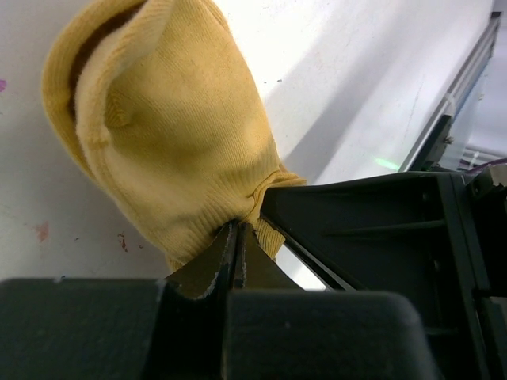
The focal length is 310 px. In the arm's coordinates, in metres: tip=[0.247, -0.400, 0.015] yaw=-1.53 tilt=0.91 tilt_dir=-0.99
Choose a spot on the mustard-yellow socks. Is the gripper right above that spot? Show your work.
Mustard-yellow socks: at (166, 134)
Spot straight below the gripper: (230, 223)
Gap right in the picture ≈ -0.034 m
Gap up in the picture ≈ 0.053 m
Picture right, in the arm's axes = (cos(yaw), sin(yaw)) = (cos(-1.53), sin(-1.53)) = (0.041, -0.999)
Picture up, in the arm's axes = (-sin(yaw), cos(yaw)) = (0.999, 0.041)
Move = gap right × picture right + gap up × picture up = -0.034 × (0.041, -0.999) + 0.053 × (0.999, 0.041) = (0.052, 0.036) m
New position = tip + move = (0.247, -0.400) + (0.052, 0.036) = (0.299, -0.364) m
Length of the move = √(0.052² + 0.036²) = 0.063 m
Lined up (within 0.02 m)? 0.063 ≥ 0.02, so no
